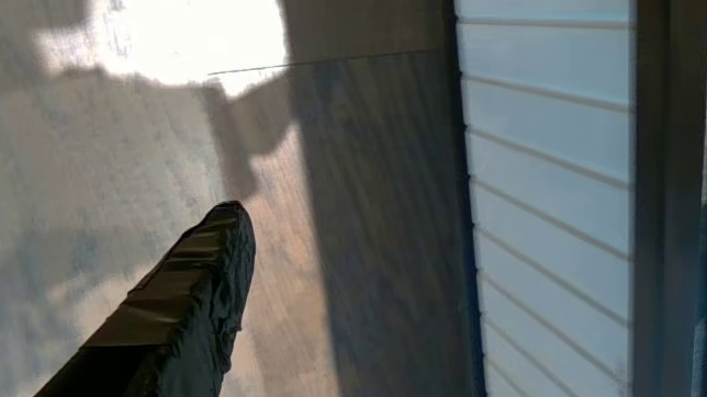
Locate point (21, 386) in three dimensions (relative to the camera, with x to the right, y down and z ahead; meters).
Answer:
(-0.171, 0.099, 0.386)

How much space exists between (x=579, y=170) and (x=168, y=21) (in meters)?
0.238

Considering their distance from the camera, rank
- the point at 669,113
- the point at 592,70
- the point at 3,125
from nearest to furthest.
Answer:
the point at 669,113 < the point at 592,70 < the point at 3,125

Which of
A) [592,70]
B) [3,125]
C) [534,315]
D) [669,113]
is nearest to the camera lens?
[669,113]

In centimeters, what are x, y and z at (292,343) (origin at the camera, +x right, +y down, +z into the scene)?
(-3.6, 8.6, 42.1)

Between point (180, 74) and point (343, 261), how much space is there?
133 mm

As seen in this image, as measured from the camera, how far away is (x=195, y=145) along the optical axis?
38.5 centimetres

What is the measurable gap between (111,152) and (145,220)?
0.038 m

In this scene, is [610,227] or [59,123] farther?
[59,123]

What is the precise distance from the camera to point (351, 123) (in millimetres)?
405

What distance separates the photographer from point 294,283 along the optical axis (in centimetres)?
41.4

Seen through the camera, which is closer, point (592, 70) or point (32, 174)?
point (592, 70)

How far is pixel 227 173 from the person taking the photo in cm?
39.2

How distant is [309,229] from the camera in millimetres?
410

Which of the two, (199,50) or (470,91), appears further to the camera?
(199,50)

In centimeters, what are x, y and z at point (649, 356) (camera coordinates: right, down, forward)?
(7.3, 3.9, 16.5)

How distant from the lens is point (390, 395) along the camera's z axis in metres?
0.446

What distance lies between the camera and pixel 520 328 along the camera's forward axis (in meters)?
0.272

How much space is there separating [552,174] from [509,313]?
78 mm

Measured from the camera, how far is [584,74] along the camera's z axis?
19.6 cm

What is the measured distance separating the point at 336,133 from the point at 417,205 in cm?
6.5

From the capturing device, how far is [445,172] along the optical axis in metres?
0.425

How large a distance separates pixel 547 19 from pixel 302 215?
8.78 inches
